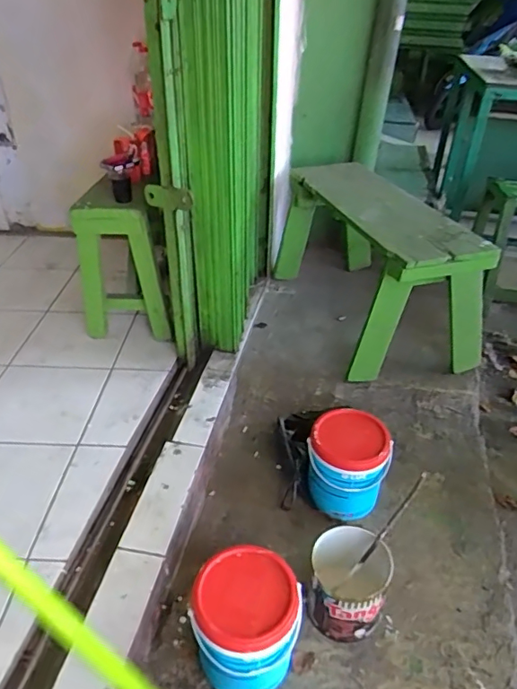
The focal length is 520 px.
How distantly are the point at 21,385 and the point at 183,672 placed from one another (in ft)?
2.764

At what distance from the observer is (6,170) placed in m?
2.086

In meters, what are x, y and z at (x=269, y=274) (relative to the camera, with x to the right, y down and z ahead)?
(0.042, -0.261, 1.960)

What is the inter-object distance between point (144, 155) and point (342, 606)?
122.8cm

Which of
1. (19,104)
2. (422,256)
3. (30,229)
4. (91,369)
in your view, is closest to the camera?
(422,256)

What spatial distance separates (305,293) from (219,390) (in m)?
0.574

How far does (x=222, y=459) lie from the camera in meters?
1.332

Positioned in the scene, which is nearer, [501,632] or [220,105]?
[501,632]

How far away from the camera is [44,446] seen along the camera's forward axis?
121.9 centimetres

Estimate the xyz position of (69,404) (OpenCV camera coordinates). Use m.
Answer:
(-0.492, 0.155, 1.358)

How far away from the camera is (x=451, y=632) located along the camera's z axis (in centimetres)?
101.5

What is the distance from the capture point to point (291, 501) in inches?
48.96

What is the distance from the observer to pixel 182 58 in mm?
1113

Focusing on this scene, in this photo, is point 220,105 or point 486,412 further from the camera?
point 486,412

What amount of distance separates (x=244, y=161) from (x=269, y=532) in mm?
972

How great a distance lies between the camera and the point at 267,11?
148.2 centimetres

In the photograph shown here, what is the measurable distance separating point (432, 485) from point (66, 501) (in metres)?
0.855

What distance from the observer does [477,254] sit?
1289mm

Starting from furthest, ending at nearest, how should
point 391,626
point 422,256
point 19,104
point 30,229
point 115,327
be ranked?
point 30,229 > point 19,104 > point 115,327 > point 422,256 > point 391,626

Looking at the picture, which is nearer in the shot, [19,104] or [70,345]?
[70,345]

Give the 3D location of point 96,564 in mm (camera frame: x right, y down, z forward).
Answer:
(-317, 431, 1020)

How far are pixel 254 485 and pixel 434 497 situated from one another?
17.25 inches

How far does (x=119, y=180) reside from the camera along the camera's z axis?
1.334 m
